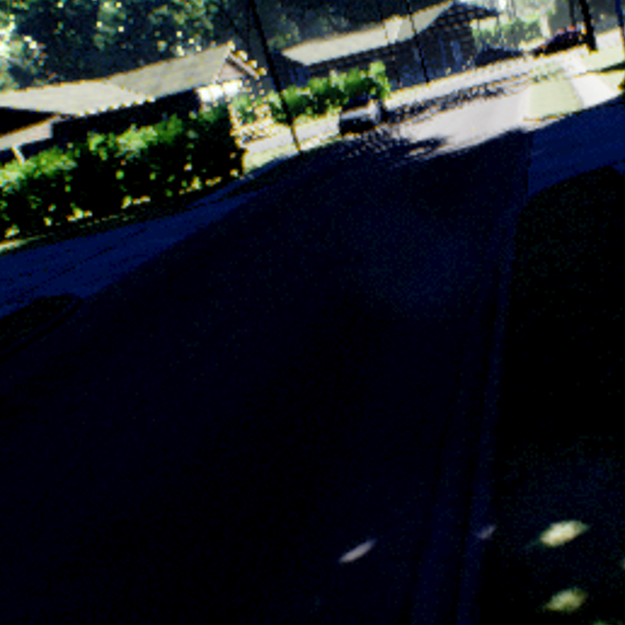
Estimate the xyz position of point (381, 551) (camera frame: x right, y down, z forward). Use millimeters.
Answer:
(480, 1641, 5241)

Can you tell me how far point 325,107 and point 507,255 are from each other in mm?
60661

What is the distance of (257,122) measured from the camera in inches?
2637

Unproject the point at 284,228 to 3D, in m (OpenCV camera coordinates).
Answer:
(-0.52, -1.93, 19.10)

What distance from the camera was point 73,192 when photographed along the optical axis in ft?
120

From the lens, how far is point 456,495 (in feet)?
18.3

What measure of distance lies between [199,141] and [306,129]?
24850 mm

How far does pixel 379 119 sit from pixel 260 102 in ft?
105

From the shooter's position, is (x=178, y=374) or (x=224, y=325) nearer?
(x=178, y=374)

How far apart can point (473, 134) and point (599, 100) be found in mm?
4409

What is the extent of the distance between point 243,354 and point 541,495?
6101 millimetres

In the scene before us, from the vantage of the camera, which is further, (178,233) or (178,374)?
(178,233)

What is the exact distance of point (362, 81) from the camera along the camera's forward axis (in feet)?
221

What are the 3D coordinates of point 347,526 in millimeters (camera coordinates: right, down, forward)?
(272, 1583, 5685)

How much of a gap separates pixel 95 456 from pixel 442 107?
3744cm

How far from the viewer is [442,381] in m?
7.64

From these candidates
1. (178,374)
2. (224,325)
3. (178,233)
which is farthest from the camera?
(178,233)

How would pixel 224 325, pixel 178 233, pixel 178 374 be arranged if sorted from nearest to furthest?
pixel 178 374 → pixel 224 325 → pixel 178 233

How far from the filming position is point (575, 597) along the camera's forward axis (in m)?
3.95

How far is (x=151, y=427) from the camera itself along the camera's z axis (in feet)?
29.6

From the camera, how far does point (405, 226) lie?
1526cm

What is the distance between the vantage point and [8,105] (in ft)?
163
